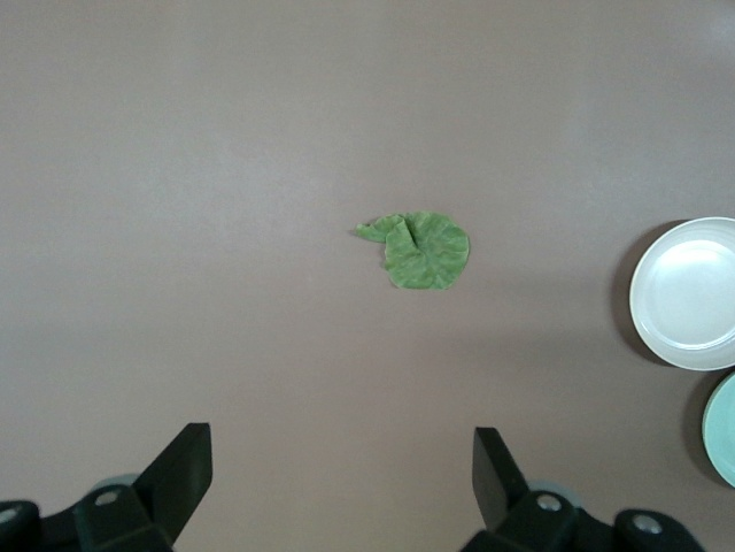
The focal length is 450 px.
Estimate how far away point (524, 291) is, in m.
0.600
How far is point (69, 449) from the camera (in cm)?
64.6
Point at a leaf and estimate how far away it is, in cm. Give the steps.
Location: (427, 247)
Opposite edges: (412, 213), (412, 288)
Apparent size = 288 - 213 = 75 px
Physical size: about 10.0 cm
Depth = focal length * physical size / apparent size = 450 * 10.0 / 75 = 60.0 cm
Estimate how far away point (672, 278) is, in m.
0.583
